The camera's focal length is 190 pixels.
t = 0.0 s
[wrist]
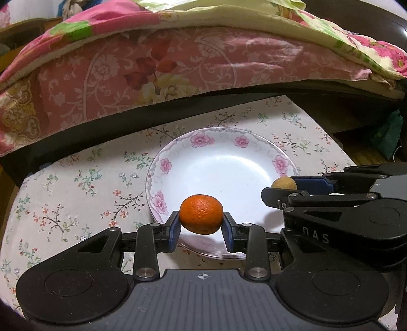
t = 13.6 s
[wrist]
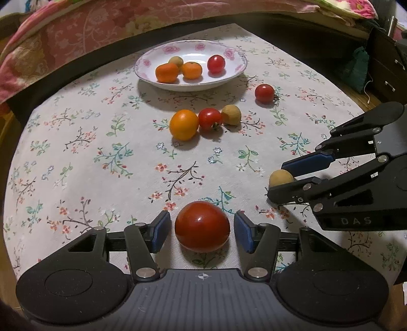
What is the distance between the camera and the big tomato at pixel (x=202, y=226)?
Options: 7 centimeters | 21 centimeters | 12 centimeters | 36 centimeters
12 centimeters
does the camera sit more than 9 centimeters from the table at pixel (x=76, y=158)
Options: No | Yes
Yes
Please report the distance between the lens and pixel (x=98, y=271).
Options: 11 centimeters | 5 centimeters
5 centimeters
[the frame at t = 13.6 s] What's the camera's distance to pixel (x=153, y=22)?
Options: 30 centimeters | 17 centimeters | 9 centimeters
30 centimeters
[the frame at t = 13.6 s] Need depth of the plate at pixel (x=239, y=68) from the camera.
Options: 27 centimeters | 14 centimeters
27 centimeters
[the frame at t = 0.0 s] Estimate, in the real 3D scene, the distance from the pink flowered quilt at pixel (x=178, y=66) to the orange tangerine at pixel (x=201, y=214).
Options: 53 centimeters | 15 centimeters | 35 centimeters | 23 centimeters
23 centimeters
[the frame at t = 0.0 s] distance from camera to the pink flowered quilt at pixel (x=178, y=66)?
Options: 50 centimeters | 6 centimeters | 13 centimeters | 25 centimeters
25 centimeters
